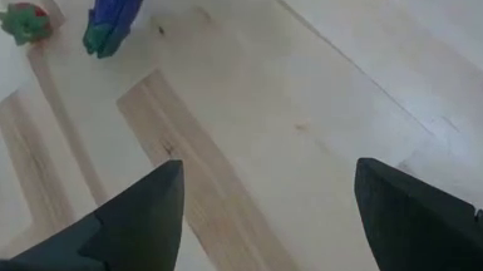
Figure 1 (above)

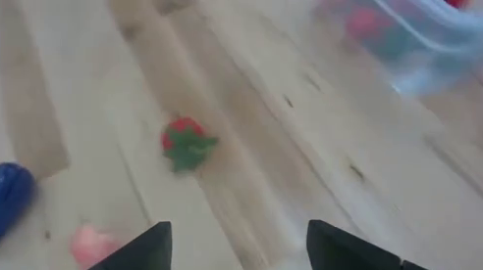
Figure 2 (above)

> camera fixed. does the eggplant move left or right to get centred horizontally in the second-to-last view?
right
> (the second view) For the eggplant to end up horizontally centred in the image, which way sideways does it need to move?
right
